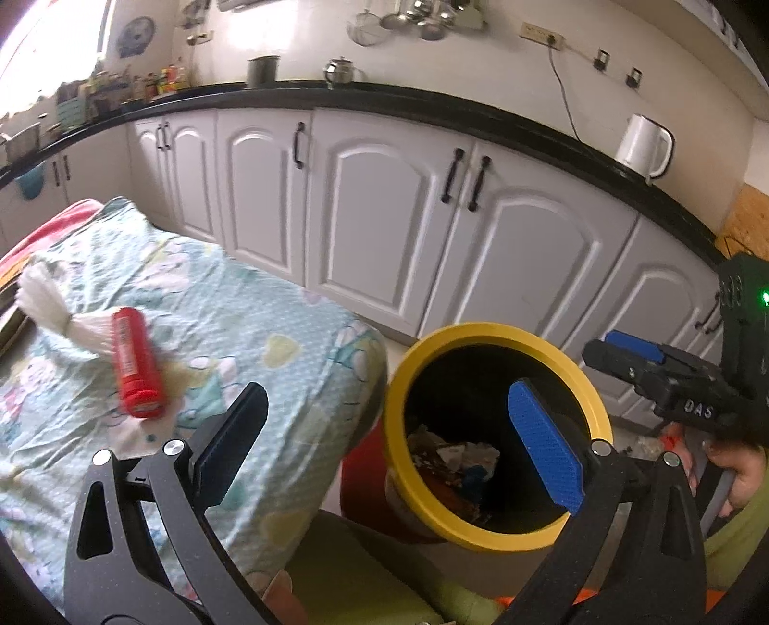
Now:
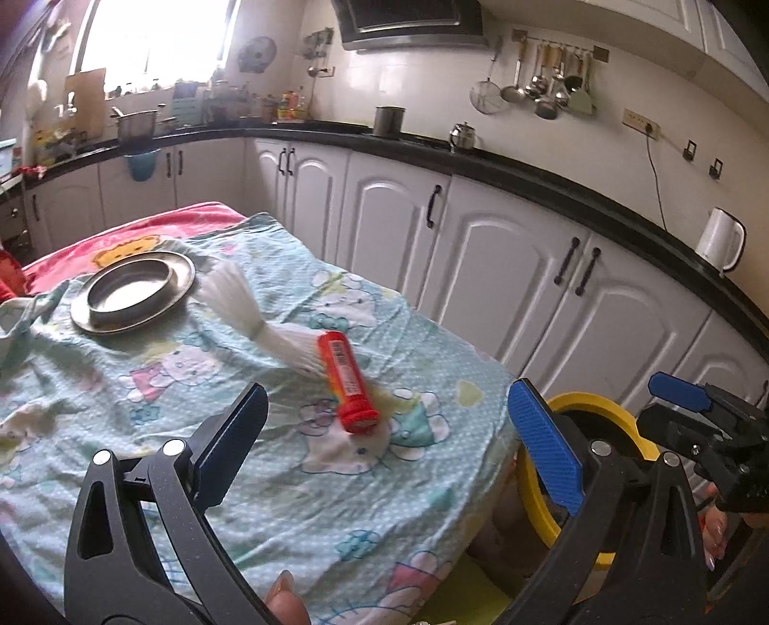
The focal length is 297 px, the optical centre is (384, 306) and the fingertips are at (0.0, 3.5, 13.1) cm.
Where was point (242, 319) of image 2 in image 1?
[51, 319]
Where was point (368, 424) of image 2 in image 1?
[151, 406]
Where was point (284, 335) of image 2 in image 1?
[88, 324]
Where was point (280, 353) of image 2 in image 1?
[86, 344]
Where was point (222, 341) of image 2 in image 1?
[54, 344]
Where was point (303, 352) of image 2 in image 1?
[105, 336]
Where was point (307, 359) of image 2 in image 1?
[106, 344]
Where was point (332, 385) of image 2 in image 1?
[118, 368]
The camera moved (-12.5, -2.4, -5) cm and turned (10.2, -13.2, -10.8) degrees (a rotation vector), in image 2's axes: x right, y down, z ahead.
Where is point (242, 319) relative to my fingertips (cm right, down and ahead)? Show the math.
Match in image 1: (51, 319)
Lens distortion: too large to triangulate
Estimated depth: about 24.2 cm
Right of the camera: about -12.6 cm
Down from the camera: about 1.2 cm
Offset = (right, down, depth) - fingertips = (-12.6, 1.2, 24.2) - (0.0, 3.5, 13.1) = (-12.6, -2.3, 11.1) cm
Between the fingers? no
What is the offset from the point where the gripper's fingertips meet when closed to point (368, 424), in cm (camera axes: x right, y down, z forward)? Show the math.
Match in image 1: (151, 406)
Lens distortion: too large to triangulate
Estimated depth: about 22.4 cm
Right of the camera: about -1.3 cm
Down from the camera: about 9.5 cm
Offset = (right, down, depth) - fingertips = (-1.3, 9.5, 22.4) - (0.0, 3.5, 13.1) = (-1.3, 6.0, 9.3) cm
Between the fingers? no
